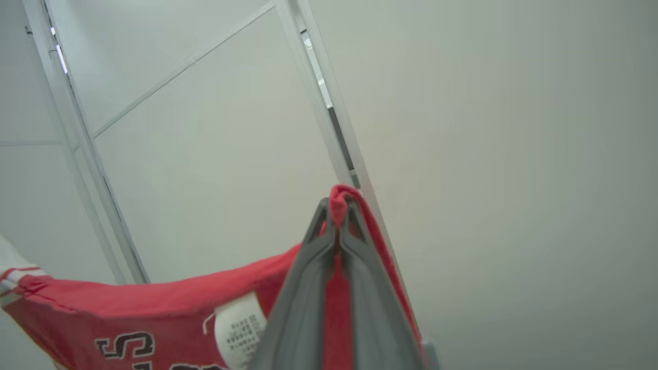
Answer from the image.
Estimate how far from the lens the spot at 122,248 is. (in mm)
I'd estimate 1002 millimeters.
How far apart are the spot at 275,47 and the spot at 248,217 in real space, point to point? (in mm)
Looks like 527 millimeters.
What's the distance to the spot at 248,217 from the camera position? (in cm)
I'd estimate 84.8 centimeters.
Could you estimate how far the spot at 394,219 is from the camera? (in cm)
It's about 68.1 centimeters away.
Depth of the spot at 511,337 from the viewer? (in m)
Close to 0.613 meters.
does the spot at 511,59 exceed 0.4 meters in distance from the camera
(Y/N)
Y
